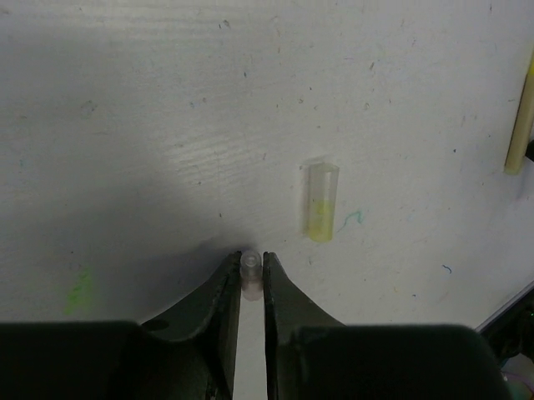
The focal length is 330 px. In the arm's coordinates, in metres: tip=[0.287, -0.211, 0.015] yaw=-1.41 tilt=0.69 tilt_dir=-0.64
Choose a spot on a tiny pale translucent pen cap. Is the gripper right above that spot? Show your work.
Tiny pale translucent pen cap: at (249, 268)
Going straight down, the gripper lands at: (254, 256)
Error right in the image ≈ -0.004 m
Error up in the image ≈ -0.002 m
Image right, in the arm's axes = (cos(yaw), sin(yaw)) = (cos(-1.41), sin(-1.41)) = (0.160, -0.987)
Image up, in the arm's axes = (-sin(yaw), cos(yaw)) = (0.987, 0.160)
Move = error right · image right + error up · image up = -0.004 · (0.160, -0.987) + (-0.002) · (0.987, 0.160) = (-0.003, 0.004) m
Target = tip + move = (0.287, -0.211) + (-0.003, 0.004) = (0.284, -0.207) m
Distance to move = √((-0.003)² + 0.004²) = 0.005 m
Lined up (within 0.02 m)? 0.005 < 0.02, so yes
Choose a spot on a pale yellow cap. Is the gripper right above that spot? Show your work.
Pale yellow cap: at (321, 202)
Going straight down, the gripper lands at: (254, 256)
Error right in the image ≈ 0.041 m
Error up in the image ≈ 0.018 m
Image right, in the arm's axes = (cos(yaw), sin(yaw)) = (cos(-1.41), sin(-1.41)) = (0.160, -0.987)
Image up, in the arm's axes = (-sin(yaw), cos(yaw)) = (0.987, 0.160)
Move = error right · image right + error up · image up = 0.041 · (0.160, -0.987) + 0.018 · (0.987, 0.160) = (0.024, -0.038) m
Target = tip + move = (0.287, -0.211) + (0.024, -0.038) = (0.311, -0.249) m
Distance to move = √(0.024² + (-0.038)²) = 0.045 m
Lined up (within 0.02 m)? 0.045 ≥ 0.02, so no
